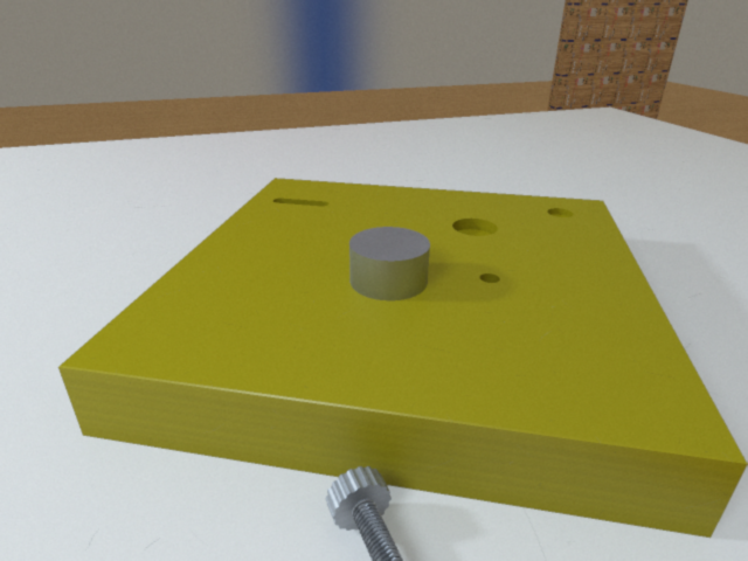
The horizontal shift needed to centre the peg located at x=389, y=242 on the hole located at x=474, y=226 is 3.1 in.
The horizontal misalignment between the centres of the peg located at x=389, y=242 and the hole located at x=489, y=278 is 1.8 in.
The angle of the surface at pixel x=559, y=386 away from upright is 90 degrees.
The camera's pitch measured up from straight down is 61 degrees.
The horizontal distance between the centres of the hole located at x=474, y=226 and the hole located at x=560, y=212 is 2.3 in.
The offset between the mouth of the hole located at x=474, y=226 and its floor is 0.3 in.
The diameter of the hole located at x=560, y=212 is 0.6 in.
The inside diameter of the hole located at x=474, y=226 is 1.0 in.
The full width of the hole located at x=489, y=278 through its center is 0.4 in.
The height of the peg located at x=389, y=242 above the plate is 0.7 in.
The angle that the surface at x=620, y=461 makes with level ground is 90 degrees.
